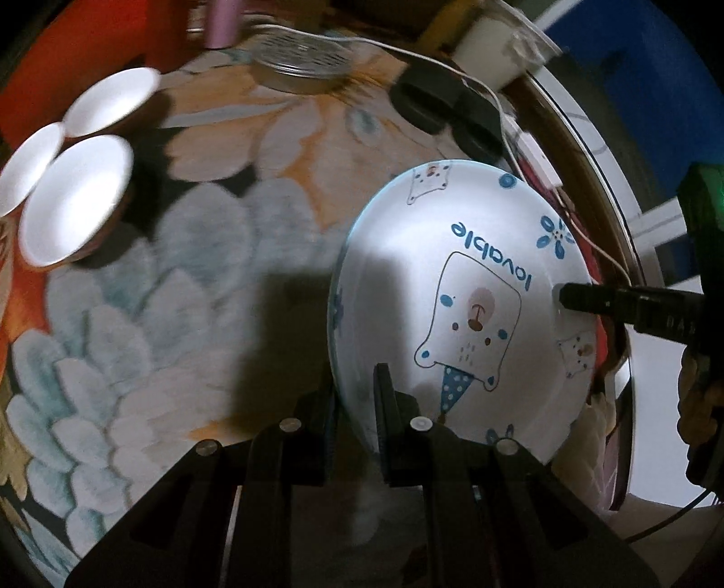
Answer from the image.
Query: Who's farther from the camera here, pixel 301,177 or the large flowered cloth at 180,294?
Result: pixel 301,177
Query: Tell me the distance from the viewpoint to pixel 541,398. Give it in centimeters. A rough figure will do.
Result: 15
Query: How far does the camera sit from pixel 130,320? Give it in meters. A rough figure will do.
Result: 0.15
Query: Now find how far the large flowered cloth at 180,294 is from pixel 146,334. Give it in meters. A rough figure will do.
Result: 0.04
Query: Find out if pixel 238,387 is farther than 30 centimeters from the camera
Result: no
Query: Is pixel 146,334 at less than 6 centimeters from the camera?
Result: no
